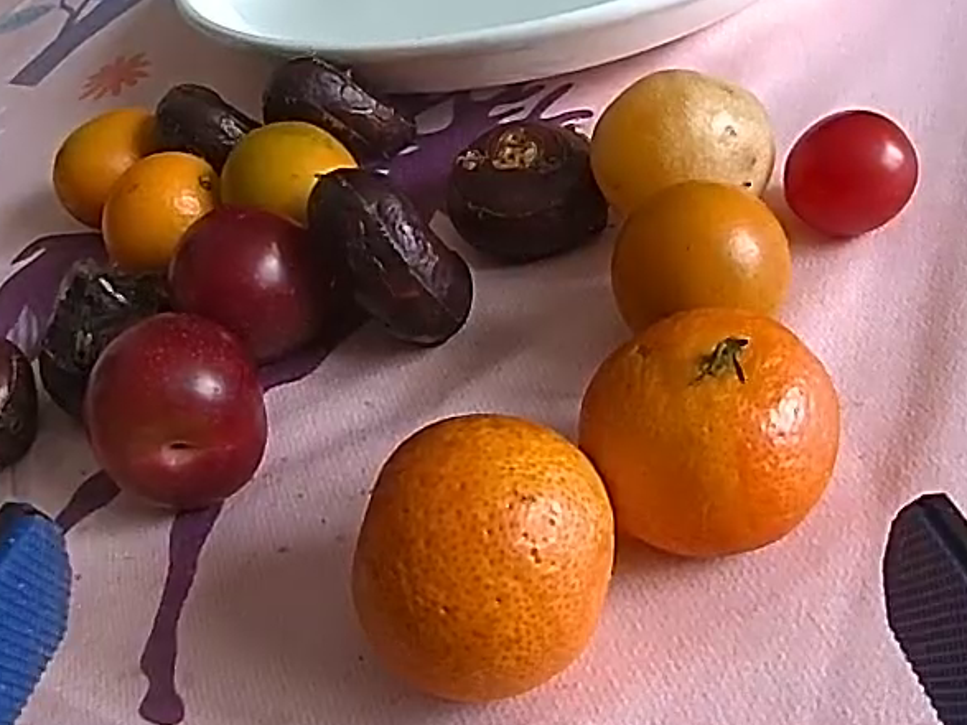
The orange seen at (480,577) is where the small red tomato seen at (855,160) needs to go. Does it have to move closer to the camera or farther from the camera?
closer
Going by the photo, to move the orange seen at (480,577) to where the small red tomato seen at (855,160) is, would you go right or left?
right
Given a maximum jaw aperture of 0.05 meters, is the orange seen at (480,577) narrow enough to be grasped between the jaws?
yes
